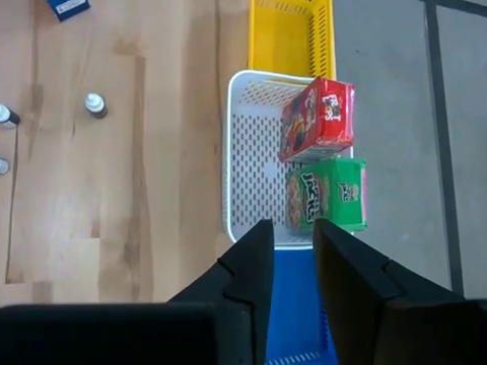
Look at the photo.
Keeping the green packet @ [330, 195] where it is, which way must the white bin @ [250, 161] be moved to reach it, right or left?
right
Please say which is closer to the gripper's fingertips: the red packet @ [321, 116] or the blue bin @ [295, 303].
red packet
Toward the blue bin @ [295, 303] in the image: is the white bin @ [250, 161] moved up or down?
down
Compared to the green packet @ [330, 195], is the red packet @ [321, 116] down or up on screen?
up
